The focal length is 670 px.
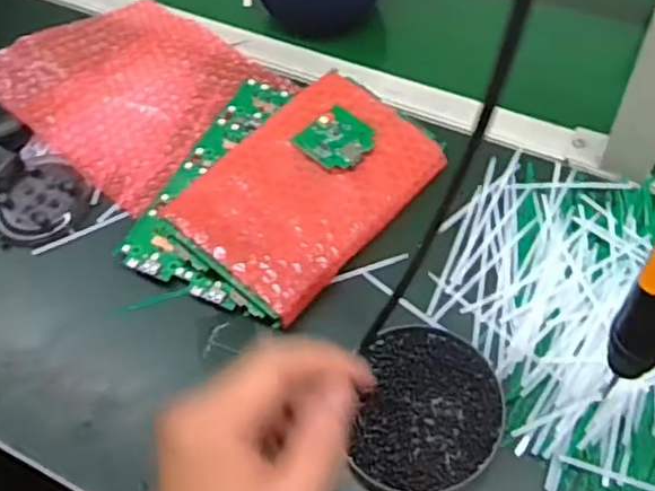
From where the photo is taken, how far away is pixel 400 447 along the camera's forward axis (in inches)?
17.31

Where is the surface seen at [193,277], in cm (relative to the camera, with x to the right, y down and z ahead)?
(-10.4, 2.4, 53.3)

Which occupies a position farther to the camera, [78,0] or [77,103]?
[78,0]

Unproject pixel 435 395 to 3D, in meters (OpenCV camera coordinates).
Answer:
(0.074, 0.102, 0.457)

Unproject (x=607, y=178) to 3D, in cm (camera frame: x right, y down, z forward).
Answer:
(23.7, -5.7, 54.8)

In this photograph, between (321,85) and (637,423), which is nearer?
(637,423)

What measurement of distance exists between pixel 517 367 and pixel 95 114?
42.9 centimetres

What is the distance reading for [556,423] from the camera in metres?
0.441

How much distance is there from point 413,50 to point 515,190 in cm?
26.9

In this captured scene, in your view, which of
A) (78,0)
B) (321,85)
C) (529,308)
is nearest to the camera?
(529,308)

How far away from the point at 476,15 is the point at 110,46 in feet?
1.295

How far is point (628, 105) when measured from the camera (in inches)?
18.96

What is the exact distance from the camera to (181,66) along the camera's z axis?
0.658 metres

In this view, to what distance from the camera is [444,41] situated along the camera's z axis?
741 mm

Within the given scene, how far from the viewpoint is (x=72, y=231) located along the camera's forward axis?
0.577 m

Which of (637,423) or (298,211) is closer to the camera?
(637,423)

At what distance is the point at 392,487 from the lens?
1.403ft

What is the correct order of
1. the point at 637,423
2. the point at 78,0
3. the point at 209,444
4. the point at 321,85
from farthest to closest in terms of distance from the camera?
the point at 78,0 → the point at 321,85 → the point at 637,423 → the point at 209,444

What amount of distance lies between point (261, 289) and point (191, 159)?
164mm

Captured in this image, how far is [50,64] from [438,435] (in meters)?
0.492

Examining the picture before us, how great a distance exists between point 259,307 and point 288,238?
5.6 cm

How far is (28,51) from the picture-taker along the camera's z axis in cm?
64.0

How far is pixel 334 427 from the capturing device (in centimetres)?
30.4
